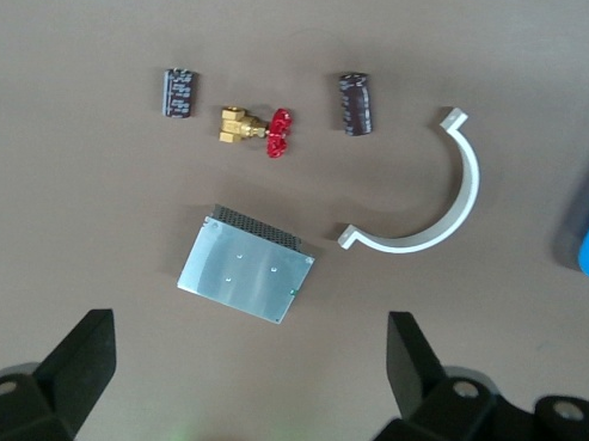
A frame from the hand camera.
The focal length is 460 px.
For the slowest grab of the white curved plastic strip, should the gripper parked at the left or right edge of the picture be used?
left

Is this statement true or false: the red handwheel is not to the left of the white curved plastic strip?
false

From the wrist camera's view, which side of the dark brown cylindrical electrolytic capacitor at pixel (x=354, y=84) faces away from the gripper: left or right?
right

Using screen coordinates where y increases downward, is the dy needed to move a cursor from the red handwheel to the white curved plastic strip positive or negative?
positive

